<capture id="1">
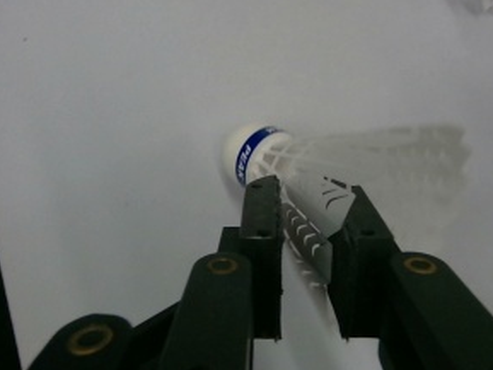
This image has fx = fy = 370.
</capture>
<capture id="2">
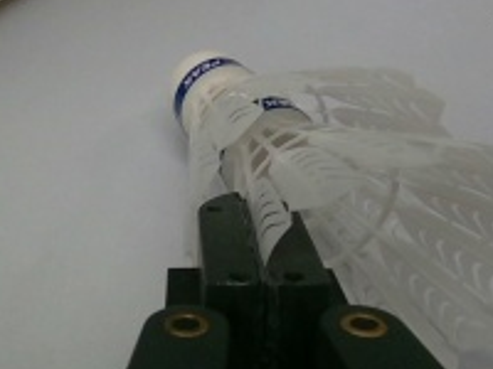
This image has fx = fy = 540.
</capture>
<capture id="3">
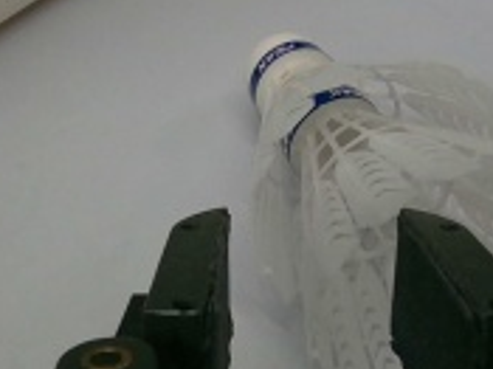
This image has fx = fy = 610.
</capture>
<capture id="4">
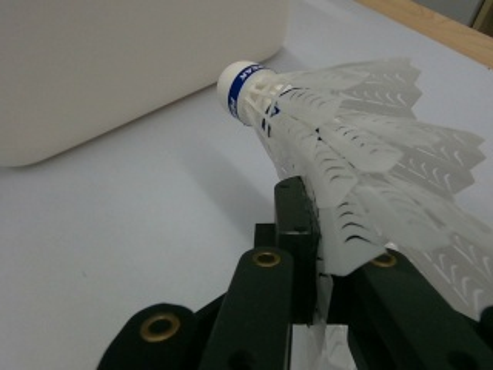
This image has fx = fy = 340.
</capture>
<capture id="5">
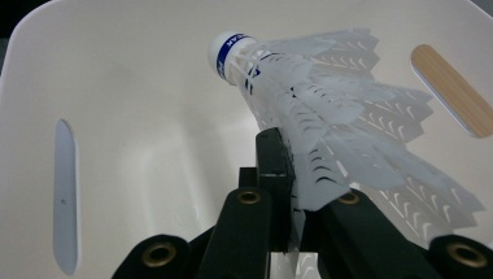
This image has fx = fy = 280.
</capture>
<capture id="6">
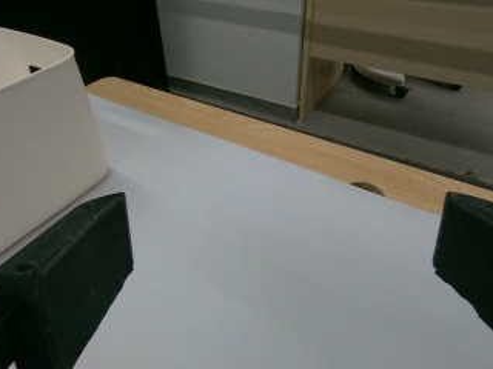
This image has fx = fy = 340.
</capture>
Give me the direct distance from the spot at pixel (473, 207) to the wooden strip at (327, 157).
38.7 centimeters

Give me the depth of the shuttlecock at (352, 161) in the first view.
14.1 centimeters

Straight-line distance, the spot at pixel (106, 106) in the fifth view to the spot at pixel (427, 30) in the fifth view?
24.1 centimeters

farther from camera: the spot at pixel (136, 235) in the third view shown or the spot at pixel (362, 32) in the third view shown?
the spot at pixel (362, 32) in the third view shown

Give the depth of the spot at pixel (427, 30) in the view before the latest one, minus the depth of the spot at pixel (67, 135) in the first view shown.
3.7 centimeters

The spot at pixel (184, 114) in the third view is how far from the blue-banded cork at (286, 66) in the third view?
4.3 centimeters

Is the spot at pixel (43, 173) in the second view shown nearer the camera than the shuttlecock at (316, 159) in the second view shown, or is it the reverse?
the shuttlecock at (316, 159) in the second view shown

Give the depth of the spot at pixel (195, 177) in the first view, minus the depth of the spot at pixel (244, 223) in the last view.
-19.0 centimeters

